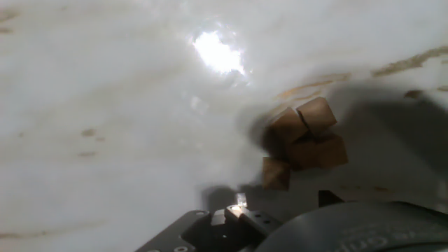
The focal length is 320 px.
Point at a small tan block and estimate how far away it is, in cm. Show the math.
Pixel: (276, 168)
Edge pixels: (275, 189), (277, 160)
Span in the image = √((277 - 275)² + (189 - 160)²) = 29 px
True span ≈ 2.1 cm
Depth = focal length · true span / span in the image = 320 · 2.1 / 29 = 23.2 cm
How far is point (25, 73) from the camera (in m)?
0.248
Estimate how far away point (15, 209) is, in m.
0.260
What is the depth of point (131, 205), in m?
0.256
